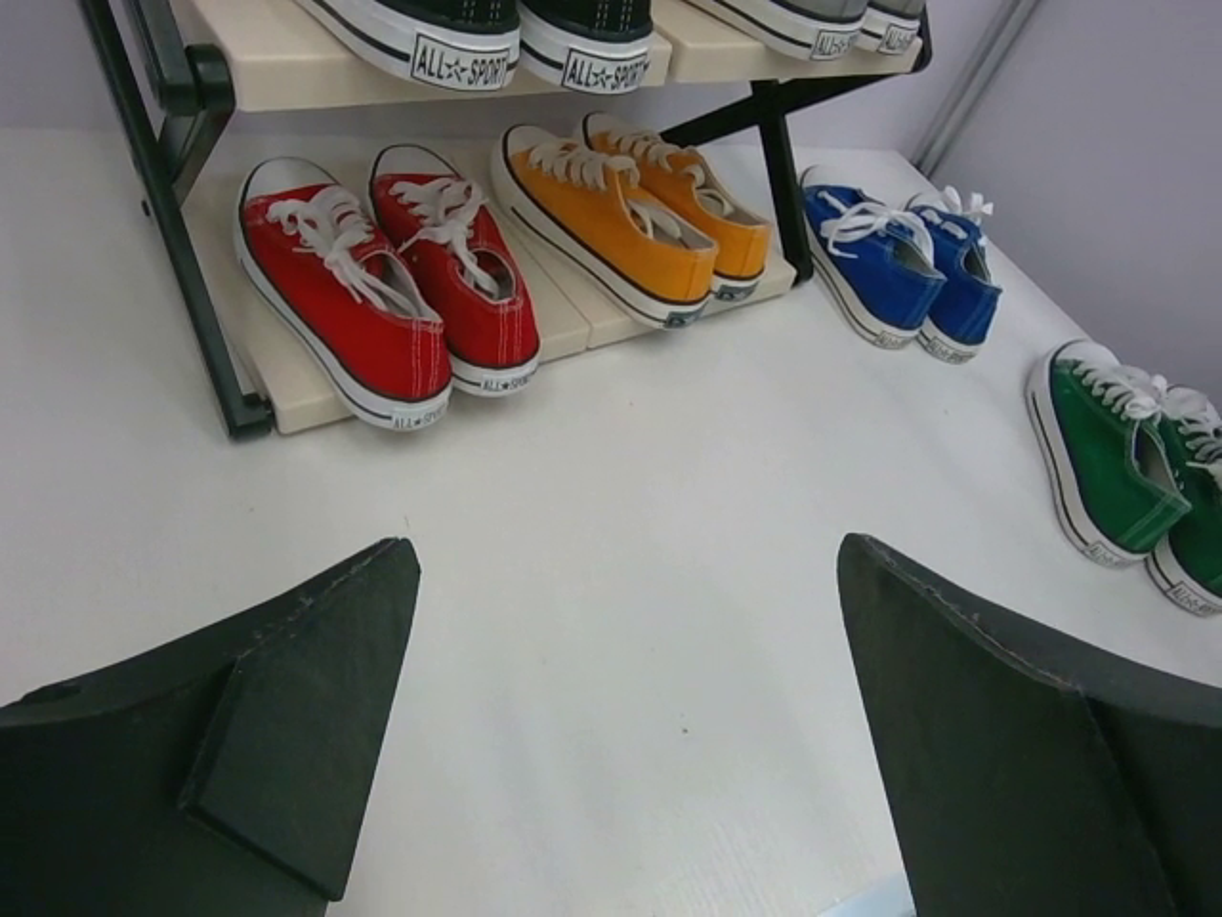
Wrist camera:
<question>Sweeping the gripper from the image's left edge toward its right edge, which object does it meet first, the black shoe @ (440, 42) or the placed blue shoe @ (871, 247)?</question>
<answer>The black shoe.</answer>
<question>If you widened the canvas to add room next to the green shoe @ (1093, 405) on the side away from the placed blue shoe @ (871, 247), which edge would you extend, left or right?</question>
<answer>Right.</answer>
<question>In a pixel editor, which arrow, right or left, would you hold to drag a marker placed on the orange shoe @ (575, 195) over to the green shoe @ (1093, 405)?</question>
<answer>Right.</answer>
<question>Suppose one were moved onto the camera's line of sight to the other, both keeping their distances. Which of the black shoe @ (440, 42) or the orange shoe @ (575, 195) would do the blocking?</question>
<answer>The black shoe.</answer>
